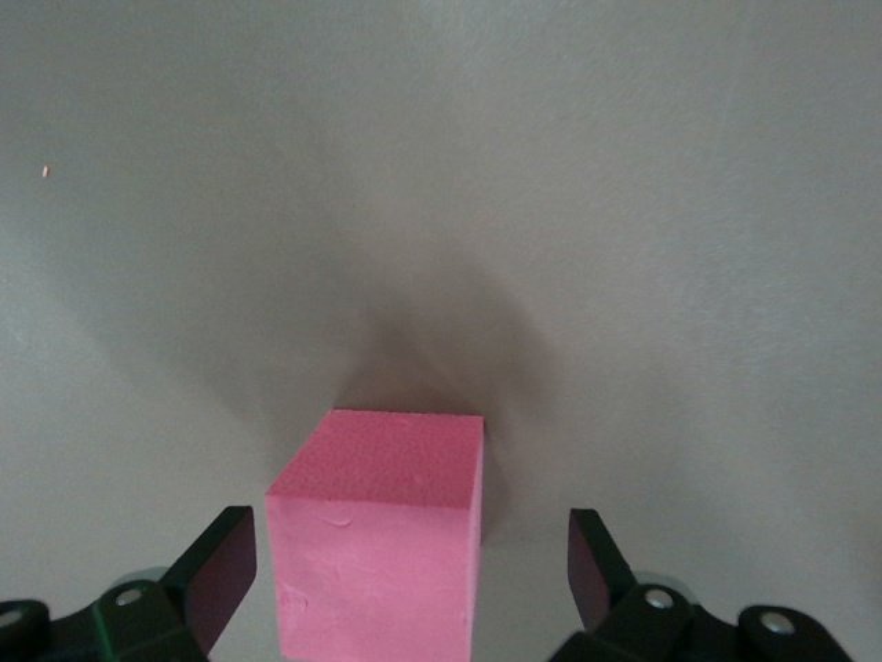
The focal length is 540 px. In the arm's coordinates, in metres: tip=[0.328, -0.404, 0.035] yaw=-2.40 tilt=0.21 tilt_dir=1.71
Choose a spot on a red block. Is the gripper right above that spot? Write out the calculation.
Red block: at (381, 531)
Spot straight below the gripper: (411, 538)
Gap right in the picture ≈ -0.004 m
Gap up in the picture ≈ 0.015 m
Picture right, in the arm's axes = (cos(yaw), sin(yaw)) = (cos(-2.40), sin(-2.40)) = (-0.737, -0.675)
Picture up, in the arm's axes = (-sin(yaw), cos(yaw)) = (0.675, -0.737)
Move = gap right × picture right + gap up × picture up = -0.004 × (-0.737, -0.675) + 0.015 × (0.675, -0.737) = (0.013, -0.008) m
New position = tip + move = (0.328, -0.404) + (0.013, -0.008) = (0.341, -0.412) m
Distance to move = √(0.013² + (-0.008)²) = 0.015 m
Lined up (within 0.02 m)? 0.015 < 0.02, so yes
